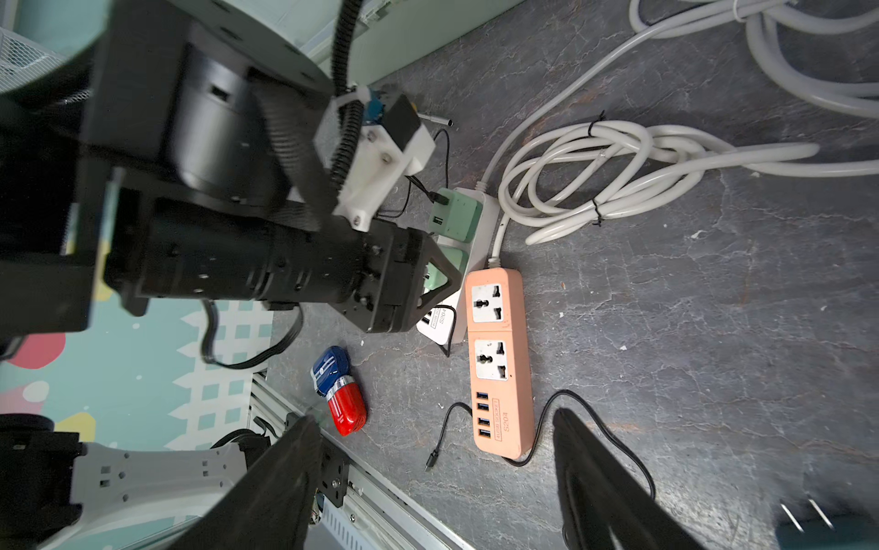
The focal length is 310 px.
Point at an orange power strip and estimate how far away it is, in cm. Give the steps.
Pixel: (500, 362)
Opposite edges: (470, 366), (529, 361)
Apparent size = √((529 - 470)² + (366 - 361)²) = 59 px
Real size ≈ 5.6 cm
Distance = focal length × real size / apparent size = 310 × 5.6 / 59 = 29.4 cm
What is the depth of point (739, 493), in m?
0.199
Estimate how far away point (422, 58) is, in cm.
44.1
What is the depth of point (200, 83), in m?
0.109
